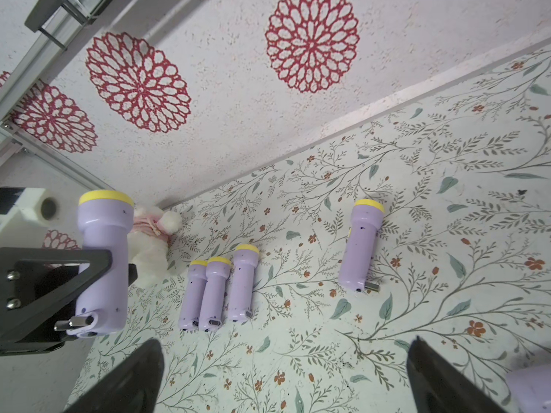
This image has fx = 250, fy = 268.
* **the yellow cap located at (111,195) camera range:** 23.7 centimetres
* **the yellow cap located at (111,195) offset left or right of the jaws:** left: 16.8 centimetres
